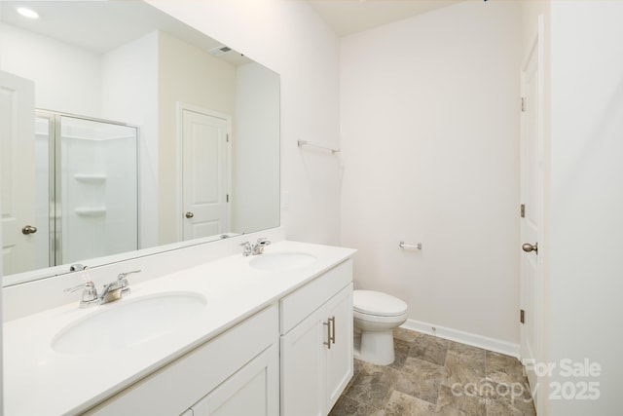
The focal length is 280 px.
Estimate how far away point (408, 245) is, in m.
2.41
